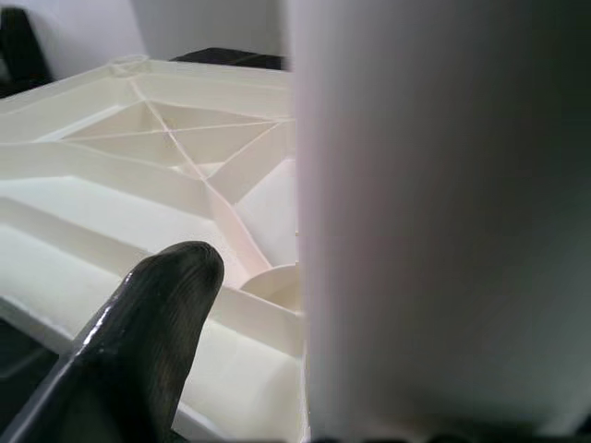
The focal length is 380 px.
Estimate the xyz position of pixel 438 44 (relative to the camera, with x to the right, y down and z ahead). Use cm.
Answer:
(1.6, -2.0, 4.3)

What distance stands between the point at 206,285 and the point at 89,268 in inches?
4.76

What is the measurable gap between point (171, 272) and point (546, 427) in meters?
0.071

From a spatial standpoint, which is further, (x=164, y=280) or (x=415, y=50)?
(x=164, y=280)

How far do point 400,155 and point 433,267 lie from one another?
0.70 inches

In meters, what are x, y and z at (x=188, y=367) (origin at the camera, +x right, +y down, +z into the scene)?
(-0.023, 0.032, 0.080)

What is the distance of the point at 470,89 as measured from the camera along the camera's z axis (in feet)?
0.144

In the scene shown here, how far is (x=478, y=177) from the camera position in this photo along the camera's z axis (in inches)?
1.89

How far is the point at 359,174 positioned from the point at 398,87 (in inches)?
0.48

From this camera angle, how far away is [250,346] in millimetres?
138

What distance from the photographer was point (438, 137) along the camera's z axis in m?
0.047

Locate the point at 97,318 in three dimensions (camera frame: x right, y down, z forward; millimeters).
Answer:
(-34, 17, 63)

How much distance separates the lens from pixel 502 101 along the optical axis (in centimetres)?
4.4

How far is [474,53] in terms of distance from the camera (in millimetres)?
42

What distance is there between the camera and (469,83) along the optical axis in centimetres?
4.4

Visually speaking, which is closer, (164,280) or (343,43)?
(343,43)

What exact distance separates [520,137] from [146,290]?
63 millimetres

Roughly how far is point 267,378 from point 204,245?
59 mm

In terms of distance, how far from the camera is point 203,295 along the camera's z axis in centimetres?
8.4

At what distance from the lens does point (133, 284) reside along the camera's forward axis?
0.069 m

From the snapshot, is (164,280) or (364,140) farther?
(164,280)
